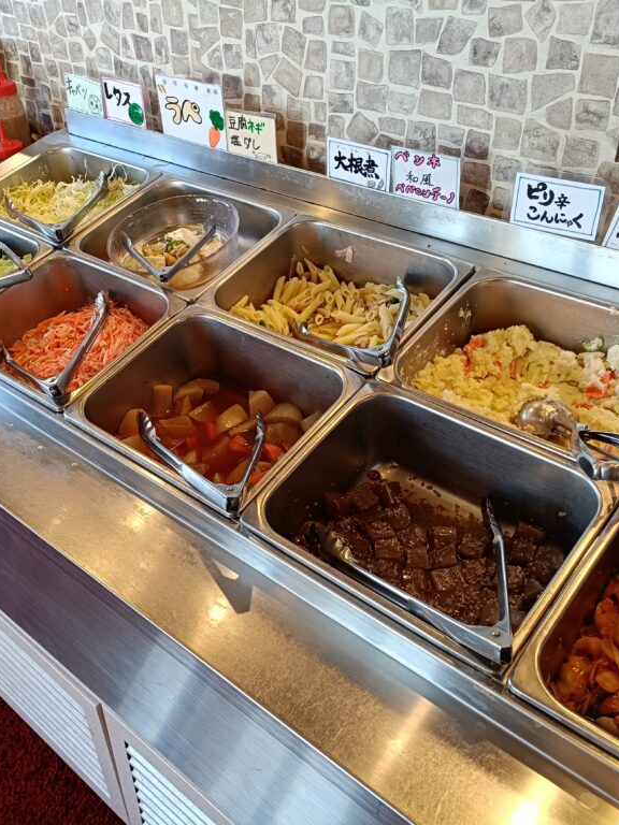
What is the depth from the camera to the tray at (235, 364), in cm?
111.9
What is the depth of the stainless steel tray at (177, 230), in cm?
143.4
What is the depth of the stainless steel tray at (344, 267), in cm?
121.6
